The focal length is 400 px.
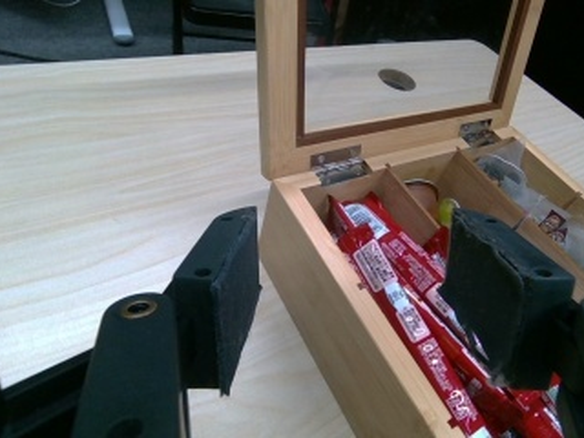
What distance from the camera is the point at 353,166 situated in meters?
0.251

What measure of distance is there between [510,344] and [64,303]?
0.240 m

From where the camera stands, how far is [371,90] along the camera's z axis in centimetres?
24.9

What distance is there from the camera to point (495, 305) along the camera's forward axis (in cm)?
8.0

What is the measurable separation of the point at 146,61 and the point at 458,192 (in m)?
0.328

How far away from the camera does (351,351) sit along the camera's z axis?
0.196 meters

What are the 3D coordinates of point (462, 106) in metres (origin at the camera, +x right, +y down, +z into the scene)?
(0.131, -0.086, 0.294)

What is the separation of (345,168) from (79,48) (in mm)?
1569

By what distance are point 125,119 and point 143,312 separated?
1.048 feet

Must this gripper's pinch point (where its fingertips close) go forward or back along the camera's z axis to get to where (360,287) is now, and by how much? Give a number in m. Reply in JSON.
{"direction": "forward", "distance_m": 0.078}

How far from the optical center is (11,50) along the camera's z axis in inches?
54.60

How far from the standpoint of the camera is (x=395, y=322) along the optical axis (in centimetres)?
18.8

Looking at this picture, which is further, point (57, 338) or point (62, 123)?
point (62, 123)

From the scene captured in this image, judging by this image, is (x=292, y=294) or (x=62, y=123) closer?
(x=292, y=294)

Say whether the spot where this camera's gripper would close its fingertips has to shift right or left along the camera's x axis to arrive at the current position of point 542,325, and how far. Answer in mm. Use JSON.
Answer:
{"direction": "right", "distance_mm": 29}

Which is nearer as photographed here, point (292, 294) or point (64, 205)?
point (292, 294)

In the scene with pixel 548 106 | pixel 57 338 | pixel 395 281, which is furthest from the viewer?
pixel 548 106

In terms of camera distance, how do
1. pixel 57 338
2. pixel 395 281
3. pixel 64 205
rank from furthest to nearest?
pixel 64 205, pixel 57 338, pixel 395 281

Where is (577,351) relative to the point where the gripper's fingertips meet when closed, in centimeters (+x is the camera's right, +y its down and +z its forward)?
(3.0, 1.5, -5.0)

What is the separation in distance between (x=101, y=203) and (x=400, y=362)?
8.98 inches

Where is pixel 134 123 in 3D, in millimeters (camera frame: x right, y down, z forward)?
(-134, -82, 348)

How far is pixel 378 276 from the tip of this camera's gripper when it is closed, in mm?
92

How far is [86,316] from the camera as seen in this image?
0.772 feet

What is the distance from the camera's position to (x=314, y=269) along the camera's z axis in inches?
8.25

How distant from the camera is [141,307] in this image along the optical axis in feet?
0.233

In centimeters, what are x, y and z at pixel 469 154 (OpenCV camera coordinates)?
(13.8, -5.0, 29.6)

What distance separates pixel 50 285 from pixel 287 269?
140 millimetres
